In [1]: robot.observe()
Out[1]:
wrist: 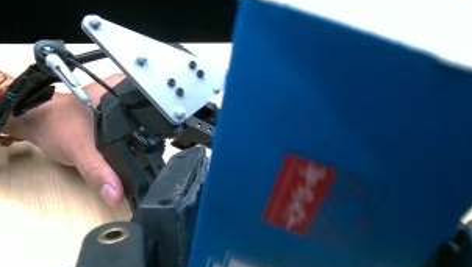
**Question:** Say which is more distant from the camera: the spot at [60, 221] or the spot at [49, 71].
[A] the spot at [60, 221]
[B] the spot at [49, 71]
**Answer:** A

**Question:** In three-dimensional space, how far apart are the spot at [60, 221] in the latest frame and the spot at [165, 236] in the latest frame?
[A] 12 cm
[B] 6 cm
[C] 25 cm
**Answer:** C

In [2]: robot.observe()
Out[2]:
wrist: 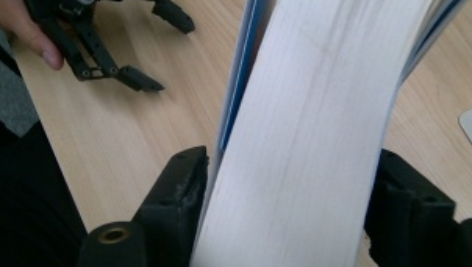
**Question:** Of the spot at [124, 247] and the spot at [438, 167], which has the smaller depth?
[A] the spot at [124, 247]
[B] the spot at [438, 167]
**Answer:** A

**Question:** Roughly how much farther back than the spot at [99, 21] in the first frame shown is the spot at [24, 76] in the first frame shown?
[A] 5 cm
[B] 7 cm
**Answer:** B

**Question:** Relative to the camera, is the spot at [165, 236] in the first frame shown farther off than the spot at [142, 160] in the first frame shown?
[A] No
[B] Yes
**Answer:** A

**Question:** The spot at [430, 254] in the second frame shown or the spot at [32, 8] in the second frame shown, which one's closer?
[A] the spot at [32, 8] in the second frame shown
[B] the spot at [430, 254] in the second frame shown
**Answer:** B

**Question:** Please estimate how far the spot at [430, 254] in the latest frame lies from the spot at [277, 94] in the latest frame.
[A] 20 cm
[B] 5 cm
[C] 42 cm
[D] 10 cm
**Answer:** B

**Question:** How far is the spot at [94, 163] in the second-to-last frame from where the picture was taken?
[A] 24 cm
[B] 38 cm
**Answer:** A

